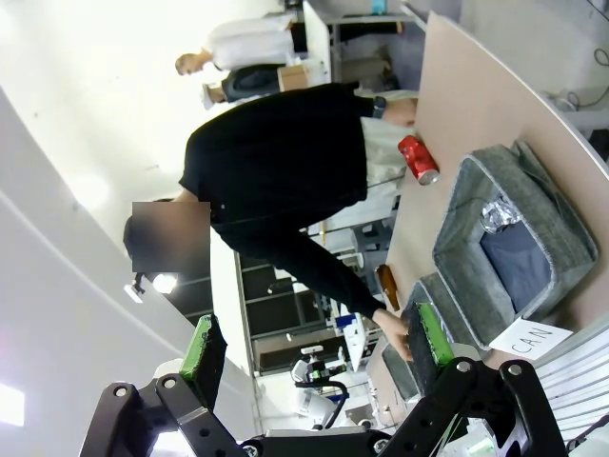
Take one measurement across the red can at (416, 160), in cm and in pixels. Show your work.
True size: about 5.9 cm
Edge pixels: (408, 166), (430, 153)
Size in the image = sqrt((430 - 408)^2 + (166 - 153)^2) = 26 px
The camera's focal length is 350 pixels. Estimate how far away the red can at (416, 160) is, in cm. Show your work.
Distance = focal length * true size / size in the image = 350 * 5.9 / 26 = 79.4 cm
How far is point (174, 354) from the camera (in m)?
3.053
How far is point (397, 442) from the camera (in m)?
0.072
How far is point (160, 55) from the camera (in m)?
2.973
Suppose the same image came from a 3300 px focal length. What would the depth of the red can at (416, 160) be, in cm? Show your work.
Distance = focal length * true size / size in the image = 3300 * 5.9 / 26 = 748.8 cm
